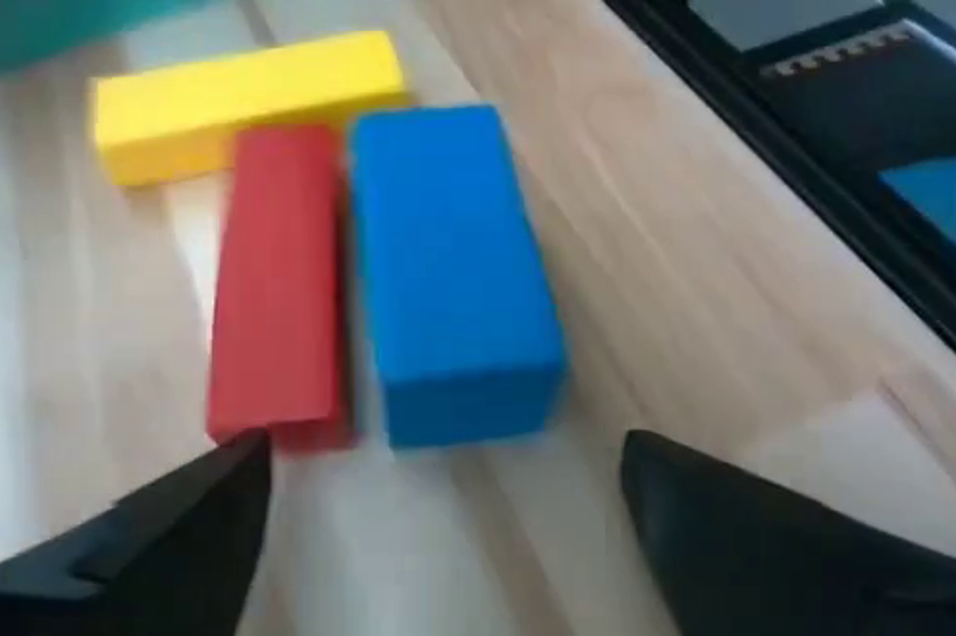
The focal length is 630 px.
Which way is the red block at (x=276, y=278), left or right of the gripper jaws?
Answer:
The answer is left.
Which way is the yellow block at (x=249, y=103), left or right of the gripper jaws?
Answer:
The answer is left.
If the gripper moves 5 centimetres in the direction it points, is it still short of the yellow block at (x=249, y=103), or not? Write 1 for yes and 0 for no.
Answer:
1
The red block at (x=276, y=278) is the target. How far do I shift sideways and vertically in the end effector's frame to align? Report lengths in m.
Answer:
Aligning the claw with the red block at (x=276, y=278) in the gripper frame takes 0.033 metres left and 0.027 metres up.
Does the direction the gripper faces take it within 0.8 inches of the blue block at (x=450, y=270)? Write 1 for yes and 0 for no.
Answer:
0
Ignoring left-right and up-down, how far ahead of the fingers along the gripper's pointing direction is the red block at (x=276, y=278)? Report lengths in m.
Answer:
Roughly 0.023 metres ahead of the tips.
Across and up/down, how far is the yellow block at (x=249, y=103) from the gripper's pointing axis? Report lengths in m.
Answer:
It's 0.045 metres left and 0.061 metres up in the gripper's frame.
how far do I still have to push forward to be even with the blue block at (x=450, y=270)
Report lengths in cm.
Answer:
About 0.5 centimetres.
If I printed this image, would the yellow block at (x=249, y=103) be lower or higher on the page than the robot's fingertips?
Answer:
The yellow block at (x=249, y=103) is higher in the image.
